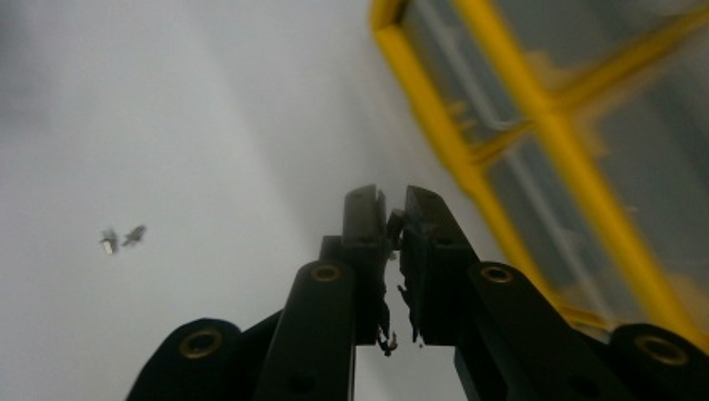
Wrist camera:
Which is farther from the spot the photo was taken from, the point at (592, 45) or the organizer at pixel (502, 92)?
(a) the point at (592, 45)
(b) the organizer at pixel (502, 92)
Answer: b
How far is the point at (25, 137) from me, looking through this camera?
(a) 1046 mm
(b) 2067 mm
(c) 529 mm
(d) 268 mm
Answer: d
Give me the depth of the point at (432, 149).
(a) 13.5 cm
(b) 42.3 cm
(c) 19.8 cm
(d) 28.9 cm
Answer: d
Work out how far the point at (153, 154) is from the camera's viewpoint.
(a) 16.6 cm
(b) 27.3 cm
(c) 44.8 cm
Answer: b
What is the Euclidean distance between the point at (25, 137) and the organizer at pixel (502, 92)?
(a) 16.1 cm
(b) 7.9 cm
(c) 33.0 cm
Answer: c
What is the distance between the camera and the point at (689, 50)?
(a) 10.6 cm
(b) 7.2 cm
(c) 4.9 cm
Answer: a
